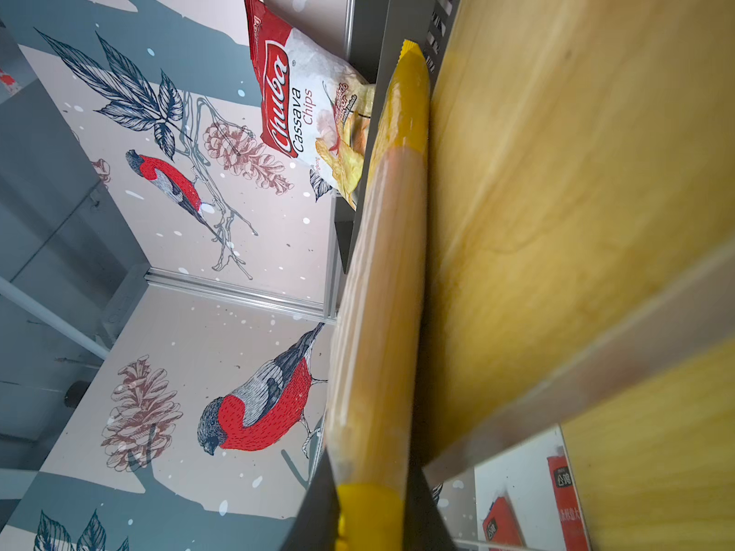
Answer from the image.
In this picture, how far from the camera is the point at <241, 153>?
Options: 0.563 metres | 1.994 metres | 1.060 metres
0.563 metres
0.03 metres: is the point at <359, 513> farther than that from the camera?
Options: Yes | No
Yes
Estimate depth: the point at <217, 162>.
Options: 0.588 metres | 1.028 metres
0.588 metres
What's the depth of the point at <248, 170> in this frame?
Options: 0.590 metres | 1.220 metres
0.590 metres
how far apart the point at <144, 478> and the point at <217, 162>
Options: 0.458 metres | 0.651 metres
0.651 metres
The point at <44, 474> or the point at <168, 303>, which one's closer?
Options: the point at <168, 303> | the point at <44, 474>
the point at <44, 474>
If I'm looking through this camera, how far away is the point at <144, 478>?
Options: 1.225 metres | 0.679 metres
0.679 metres
